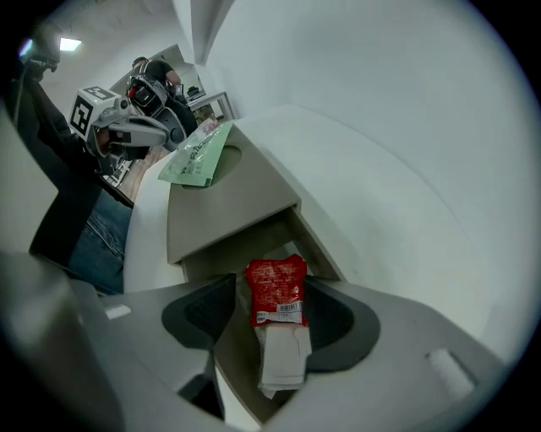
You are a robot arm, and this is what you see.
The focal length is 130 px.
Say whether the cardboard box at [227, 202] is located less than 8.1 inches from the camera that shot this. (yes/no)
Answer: Yes
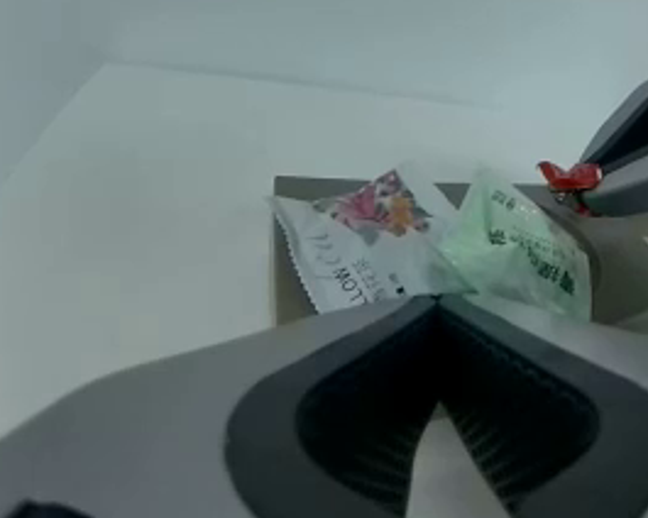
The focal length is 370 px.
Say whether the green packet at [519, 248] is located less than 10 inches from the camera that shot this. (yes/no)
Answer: Yes
